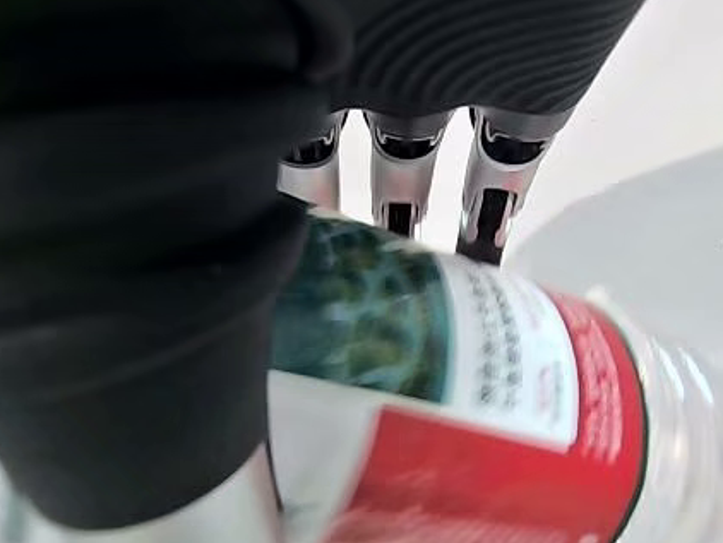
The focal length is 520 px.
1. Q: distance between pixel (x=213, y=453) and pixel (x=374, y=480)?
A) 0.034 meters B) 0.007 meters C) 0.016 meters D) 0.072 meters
A)
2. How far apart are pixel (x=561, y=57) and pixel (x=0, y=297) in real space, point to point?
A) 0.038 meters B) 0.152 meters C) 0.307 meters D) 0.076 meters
D)
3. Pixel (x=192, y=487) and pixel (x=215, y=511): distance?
0.006 meters.
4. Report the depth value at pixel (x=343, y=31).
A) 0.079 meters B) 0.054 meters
B)
